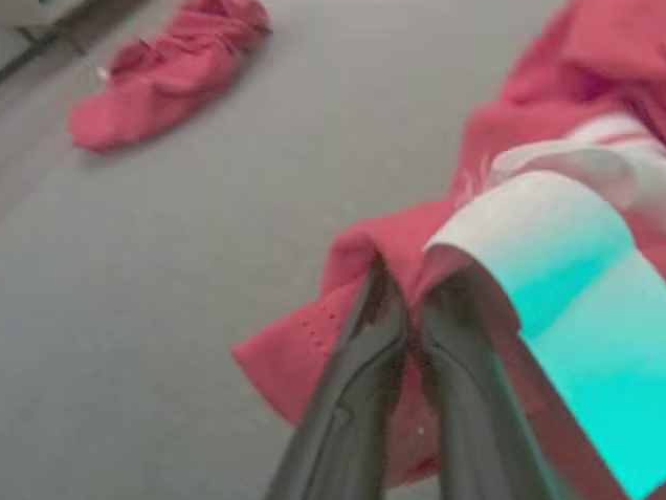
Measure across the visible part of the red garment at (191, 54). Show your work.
Actual size ≈ 21.1 cm
Endpoints: (74, 142), (261, 3)
Apparent size = √((261 − 74)² + (142 − 3)²) = 233 px
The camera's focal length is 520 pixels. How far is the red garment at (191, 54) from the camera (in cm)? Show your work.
Distance from the camera = focal length × actual size / apparent size = 520 × 21.1 / 233 = 47.1 cm
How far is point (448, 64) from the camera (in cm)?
36.3
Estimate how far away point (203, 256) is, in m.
0.319
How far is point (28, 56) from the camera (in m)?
1.956
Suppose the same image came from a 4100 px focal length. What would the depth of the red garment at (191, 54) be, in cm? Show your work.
Distance from the camera = focal length × actual size / apparent size = 4100 × 21.1 / 233 = 371.3 cm
